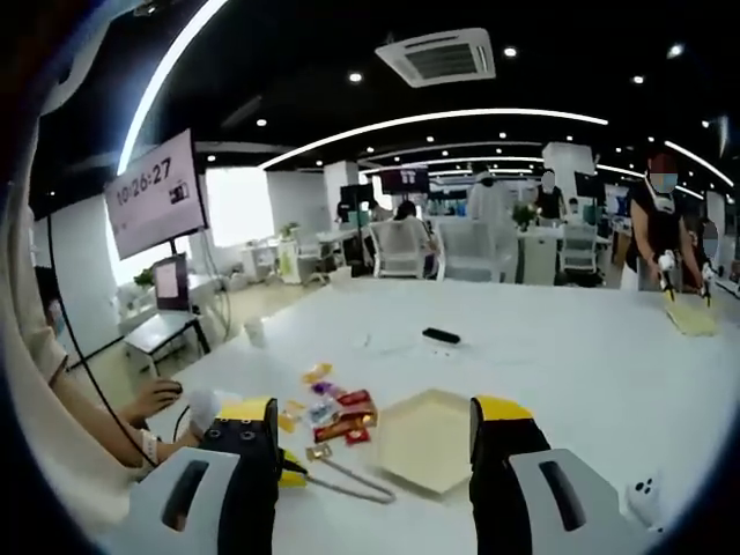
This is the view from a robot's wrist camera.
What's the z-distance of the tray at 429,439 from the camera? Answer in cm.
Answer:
35.1cm.
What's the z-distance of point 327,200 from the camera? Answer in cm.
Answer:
622.3cm.
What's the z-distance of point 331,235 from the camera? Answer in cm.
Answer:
426.4cm.
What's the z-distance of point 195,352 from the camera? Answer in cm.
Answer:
202.2cm.
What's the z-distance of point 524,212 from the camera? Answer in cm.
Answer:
259.1cm.
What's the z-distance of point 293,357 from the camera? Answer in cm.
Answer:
65.6cm.
